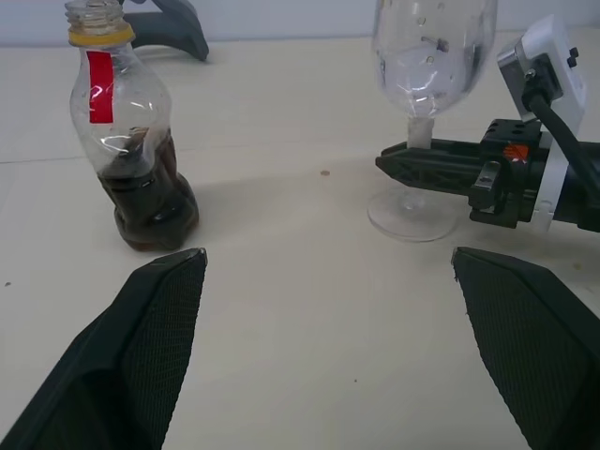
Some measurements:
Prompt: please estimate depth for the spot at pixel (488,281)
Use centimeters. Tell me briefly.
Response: Depth: 8.5 cm.

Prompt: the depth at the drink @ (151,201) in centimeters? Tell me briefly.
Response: Approximately 24.1 cm.

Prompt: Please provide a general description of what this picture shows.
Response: The picture shows a pale tabletop seen between two open dark gripper jaws, with a clear bottle partly filled with dark liquid on the left and a clear stemmed glass beside a black mechanical arm on the right.

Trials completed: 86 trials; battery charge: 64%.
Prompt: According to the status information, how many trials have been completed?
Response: A total of 86 trials have been completed.

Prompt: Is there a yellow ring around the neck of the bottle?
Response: Yes, there is a yellow ring around the neck of the bottle.

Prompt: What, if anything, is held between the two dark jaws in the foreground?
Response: Nothing; the jaws are empty.

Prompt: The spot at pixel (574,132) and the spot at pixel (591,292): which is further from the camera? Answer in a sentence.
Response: The spot at pixel (591,292) lies farther out.

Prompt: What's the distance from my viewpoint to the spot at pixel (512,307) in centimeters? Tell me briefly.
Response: 7.6 cm, roughly.

